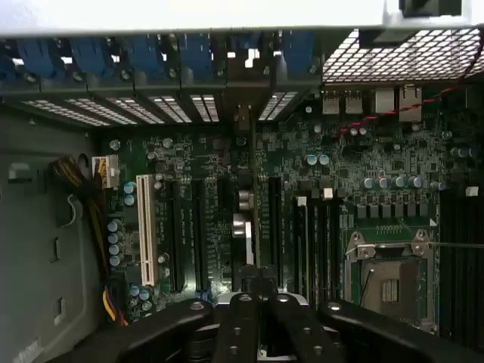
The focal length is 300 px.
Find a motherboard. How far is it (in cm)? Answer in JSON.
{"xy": [342, 200], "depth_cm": 23.2}
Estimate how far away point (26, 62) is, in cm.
11.5
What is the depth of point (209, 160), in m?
0.240
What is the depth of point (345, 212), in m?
0.246
